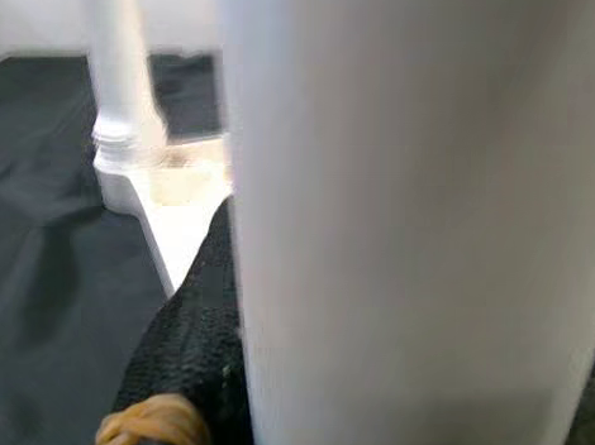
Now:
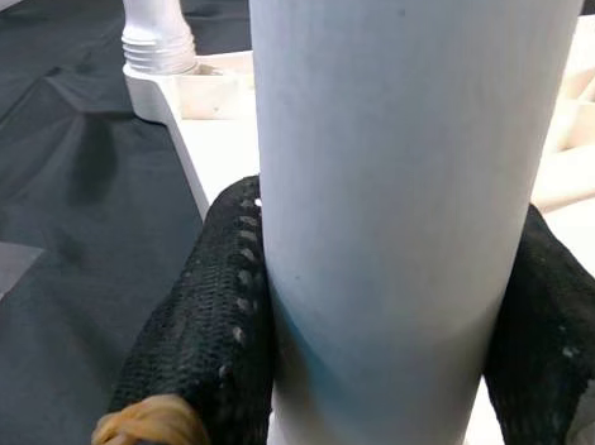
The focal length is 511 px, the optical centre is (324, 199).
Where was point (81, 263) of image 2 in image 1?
[41, 433]
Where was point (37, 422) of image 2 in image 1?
out of view
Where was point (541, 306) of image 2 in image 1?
on the gripper
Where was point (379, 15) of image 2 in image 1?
out of view
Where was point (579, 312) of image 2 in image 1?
on the gripper
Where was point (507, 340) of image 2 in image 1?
on the gripper
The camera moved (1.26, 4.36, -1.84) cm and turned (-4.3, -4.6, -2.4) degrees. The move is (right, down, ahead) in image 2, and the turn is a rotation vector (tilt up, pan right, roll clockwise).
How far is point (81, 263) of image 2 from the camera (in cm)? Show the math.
In image 1: (41, 433)
Lens distortion: small
Without the rotation = (41, 433) rotated by (4.3, 4.6, 2.4) degrees = (92, 370)
Parallax in y = 370 − 263 = 107 px
Pixels from centre = 370 − 199 = 171 px
Depth = (focal length × move down − pixels from centre × move ahead) ÷ parallax = (511 × 4.36 − 171 × (-1.84)) ÷ 107 = (2227.96 − (-314.64)) ÷ 107 = 2542.6 ÷ 107 = 23.8 cm
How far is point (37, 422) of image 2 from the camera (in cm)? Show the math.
In image 1: out of view, so can't triangulate
Depth ≈ 17.4 cm
